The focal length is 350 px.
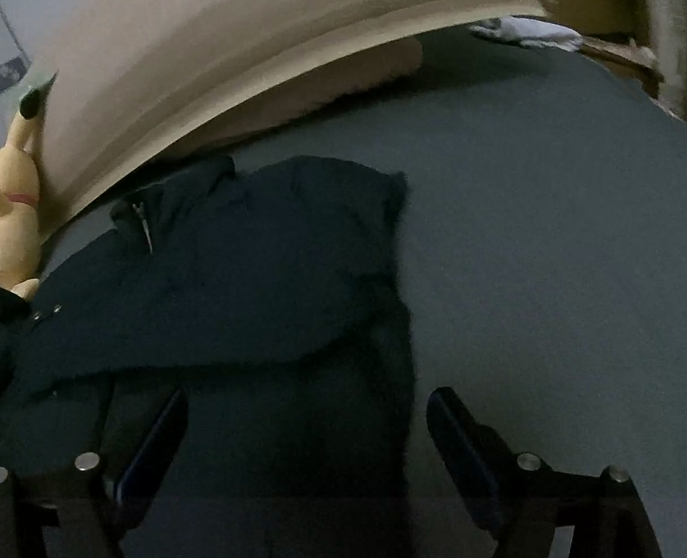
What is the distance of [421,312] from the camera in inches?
9.14

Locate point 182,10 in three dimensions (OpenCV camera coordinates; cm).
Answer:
(-21.9, -39.9, 36.4)

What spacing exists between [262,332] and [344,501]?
0.407ft

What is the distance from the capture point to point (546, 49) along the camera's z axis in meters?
0.563

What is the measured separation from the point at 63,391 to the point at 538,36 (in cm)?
105.0

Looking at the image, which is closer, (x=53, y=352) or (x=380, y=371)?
(x=380, y=371)

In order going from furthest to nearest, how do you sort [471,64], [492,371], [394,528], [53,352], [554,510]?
[471,64] > [53,352] > [492,371] > [394,528] > [554,510]

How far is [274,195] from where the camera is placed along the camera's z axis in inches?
12.89

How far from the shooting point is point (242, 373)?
0.217 m

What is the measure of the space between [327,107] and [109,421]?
0.536m

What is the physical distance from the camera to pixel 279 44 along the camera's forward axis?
1.294 feet

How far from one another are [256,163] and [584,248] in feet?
1.353

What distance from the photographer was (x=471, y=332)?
0.212 metres

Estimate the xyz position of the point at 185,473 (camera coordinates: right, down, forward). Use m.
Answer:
(-0.095, 0.120, 0.177)

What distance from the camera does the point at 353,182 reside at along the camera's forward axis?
0.309m

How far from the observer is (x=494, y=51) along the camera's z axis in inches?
23.02

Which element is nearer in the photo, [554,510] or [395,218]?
[554,510]

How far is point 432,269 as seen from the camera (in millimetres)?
257

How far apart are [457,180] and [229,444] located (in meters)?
0.298

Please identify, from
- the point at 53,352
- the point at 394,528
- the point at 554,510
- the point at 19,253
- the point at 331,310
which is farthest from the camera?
the point at 19,253

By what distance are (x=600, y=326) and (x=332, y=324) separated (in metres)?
0.181

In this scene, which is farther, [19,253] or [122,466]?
[19,253]

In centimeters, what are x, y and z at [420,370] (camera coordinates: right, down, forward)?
(4.7, 5.4, 20.3)
